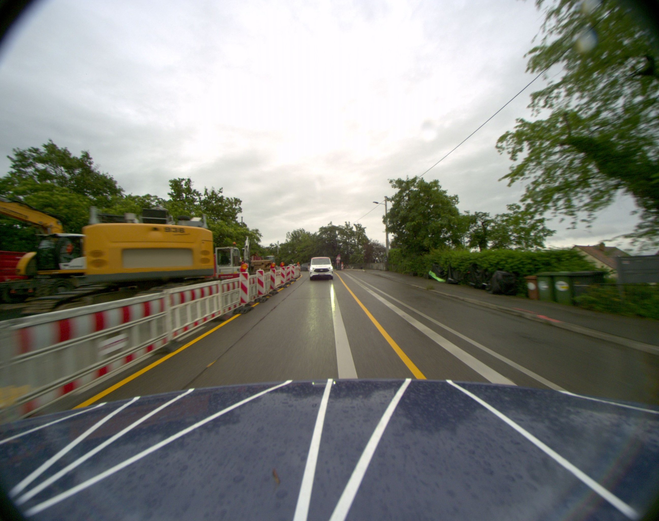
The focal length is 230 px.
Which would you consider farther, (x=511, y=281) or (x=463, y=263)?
(x=463, y=263)

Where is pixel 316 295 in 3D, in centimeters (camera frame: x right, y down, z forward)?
(-71, 158, 1137)

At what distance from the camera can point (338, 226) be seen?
5191 centimetres

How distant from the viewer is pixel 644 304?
6.13 m

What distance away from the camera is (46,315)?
5.46 meters

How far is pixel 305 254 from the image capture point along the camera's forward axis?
190 feet

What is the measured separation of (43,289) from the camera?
32.6 feet

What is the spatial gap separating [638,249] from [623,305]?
474cm

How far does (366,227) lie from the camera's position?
168 ft

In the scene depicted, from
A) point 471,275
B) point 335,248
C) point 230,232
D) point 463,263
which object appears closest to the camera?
point 471,275

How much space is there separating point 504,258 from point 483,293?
6.01 ft

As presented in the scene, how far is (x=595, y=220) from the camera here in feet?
31.5

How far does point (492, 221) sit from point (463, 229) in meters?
4.92

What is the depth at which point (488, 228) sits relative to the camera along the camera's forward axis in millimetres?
17350

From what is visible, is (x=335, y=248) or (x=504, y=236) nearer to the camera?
(x=504, y=236)

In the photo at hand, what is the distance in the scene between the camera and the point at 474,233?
59.3 ft

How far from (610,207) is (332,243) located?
165 ft

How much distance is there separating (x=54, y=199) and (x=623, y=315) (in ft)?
93.0

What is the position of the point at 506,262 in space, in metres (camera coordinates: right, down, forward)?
(6.93, -0.04, 9.12)

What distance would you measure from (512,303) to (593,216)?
4.54 m

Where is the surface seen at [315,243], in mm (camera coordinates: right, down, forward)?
(-3913, -4905, 59401)

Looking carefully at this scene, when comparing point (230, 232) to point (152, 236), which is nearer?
point (152, 236)

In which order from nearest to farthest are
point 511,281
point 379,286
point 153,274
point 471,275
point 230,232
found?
point 153,274, point 511,281, point 471,275, point 379,286, point 230,232
